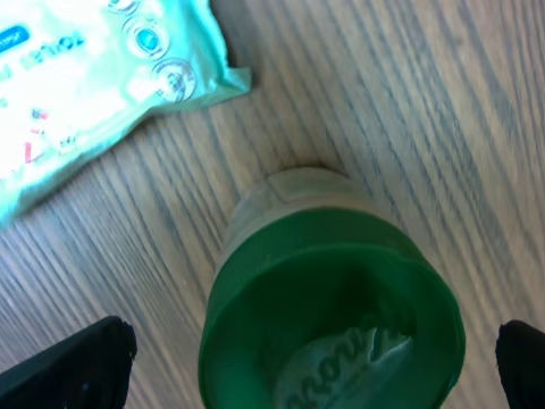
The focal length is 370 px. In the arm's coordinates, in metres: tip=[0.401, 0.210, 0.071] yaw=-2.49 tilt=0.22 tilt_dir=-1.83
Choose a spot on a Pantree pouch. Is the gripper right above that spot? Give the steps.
Pantree pouch: at (80, 66)
Where the gripper would land: (321, 338)
Gap right in the image ≈ -0.068 m
Gap up in the image ≈ 0.068 m
Image right, in the arm's axes = (cos(yaw), sin(yaw)) = (cos(-2.49), sin(-2.49)) = (-0.795, -0.606)
Image up, in the arm's axes = (-sin(yaw), cos(yaw)) = (0.606, -0.795)
Move = gap right × image right + gap up × image up = -0.068 × (-0.795, -0.606) + 0.068 × (0.606, -0.795) = (0.095, -0.013) m
Goal = tip + move = (0.401, 0.210) + (0.095, -0.013) = (0.496, 0.197) m
Length of the move = √(0.095² + (-0.013)²) = 0.096 m
Lined up (within 0.02 m)? 0.096 ≥ 0.02, so no
